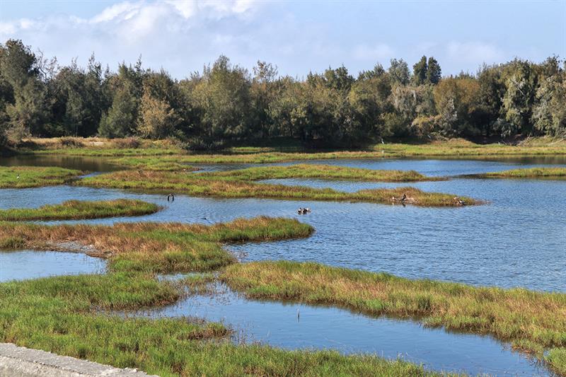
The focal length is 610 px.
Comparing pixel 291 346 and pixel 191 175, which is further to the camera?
pixel 191 175

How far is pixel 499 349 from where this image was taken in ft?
60.0

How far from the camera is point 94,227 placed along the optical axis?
3703 cm

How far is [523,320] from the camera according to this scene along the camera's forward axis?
19844 millimetres

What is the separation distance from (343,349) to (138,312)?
301 inches

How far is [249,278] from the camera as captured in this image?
85.4 ft

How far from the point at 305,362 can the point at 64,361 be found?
5.74 meters

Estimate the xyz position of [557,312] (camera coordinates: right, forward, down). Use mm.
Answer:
(9264, 20422, 4197)

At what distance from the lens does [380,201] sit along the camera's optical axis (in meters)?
55.3

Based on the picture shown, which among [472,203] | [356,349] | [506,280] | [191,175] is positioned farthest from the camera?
[191,175]

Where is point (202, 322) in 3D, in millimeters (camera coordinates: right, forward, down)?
(-2692, 20312, 4483)

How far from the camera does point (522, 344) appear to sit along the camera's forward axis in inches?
712

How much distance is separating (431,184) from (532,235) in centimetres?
2968

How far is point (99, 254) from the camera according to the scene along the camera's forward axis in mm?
31844

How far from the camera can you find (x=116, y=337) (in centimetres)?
1656

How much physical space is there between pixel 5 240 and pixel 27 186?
107 feet

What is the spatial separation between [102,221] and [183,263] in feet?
53.1

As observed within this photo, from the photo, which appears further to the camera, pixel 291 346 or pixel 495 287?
pixel 495 287

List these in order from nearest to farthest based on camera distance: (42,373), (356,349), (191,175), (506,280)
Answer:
(42,373) < (356,349) < (506,280) < (191,175)

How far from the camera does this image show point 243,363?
15.0 meters

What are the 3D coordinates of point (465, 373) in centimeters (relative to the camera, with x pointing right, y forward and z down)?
(461, 1528, 467)

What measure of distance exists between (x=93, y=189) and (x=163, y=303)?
43.0 meters

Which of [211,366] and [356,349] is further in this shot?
[356,349]
